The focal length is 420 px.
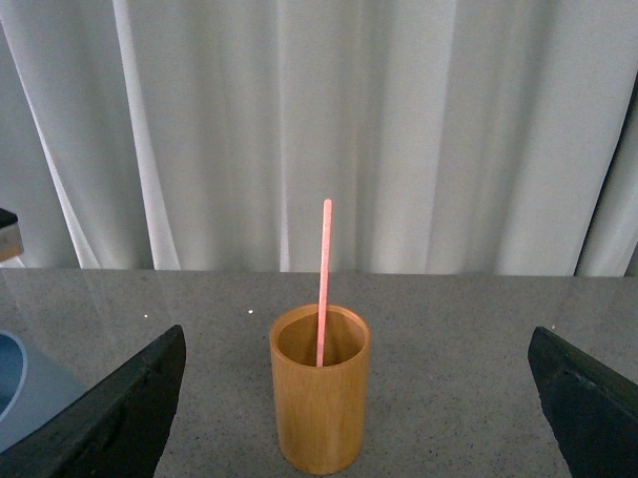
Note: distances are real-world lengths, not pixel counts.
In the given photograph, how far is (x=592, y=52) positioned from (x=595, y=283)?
1.092 ft

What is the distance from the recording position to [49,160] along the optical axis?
0.552m

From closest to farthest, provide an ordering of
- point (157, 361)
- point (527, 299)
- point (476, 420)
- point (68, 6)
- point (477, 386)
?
point (157, 361), point (476, 420), point (477, 386), point (68, 6), point (527, 299)

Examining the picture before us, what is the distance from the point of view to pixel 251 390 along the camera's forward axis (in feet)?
1.471

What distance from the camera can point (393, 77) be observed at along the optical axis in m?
0.517

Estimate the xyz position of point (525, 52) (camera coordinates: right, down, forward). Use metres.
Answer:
(0.249, -0.226, 0.507)

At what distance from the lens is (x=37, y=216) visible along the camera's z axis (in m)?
0.655

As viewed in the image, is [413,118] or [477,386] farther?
[413,118]

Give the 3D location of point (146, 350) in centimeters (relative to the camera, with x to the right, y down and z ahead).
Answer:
(-3.6, 2.3, 8.7)

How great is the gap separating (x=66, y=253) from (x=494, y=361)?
2.216ft

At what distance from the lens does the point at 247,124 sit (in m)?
0.576

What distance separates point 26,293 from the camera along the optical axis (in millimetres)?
610

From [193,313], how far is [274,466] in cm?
25.8

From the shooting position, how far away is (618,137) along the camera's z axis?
55.1 cm

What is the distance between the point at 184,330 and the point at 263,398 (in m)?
0.161

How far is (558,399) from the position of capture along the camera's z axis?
8.9cm

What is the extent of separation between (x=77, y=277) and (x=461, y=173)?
1.947 ft

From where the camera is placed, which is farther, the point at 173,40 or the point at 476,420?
the point at 173,40

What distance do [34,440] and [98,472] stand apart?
0.43 inches

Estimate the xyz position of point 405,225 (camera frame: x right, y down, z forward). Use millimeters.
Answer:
(124, -20, 607)

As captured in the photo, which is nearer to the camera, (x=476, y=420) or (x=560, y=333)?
(x=476, y=420)

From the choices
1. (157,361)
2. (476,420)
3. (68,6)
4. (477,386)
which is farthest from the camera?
(68,6)

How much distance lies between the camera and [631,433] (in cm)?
7.2
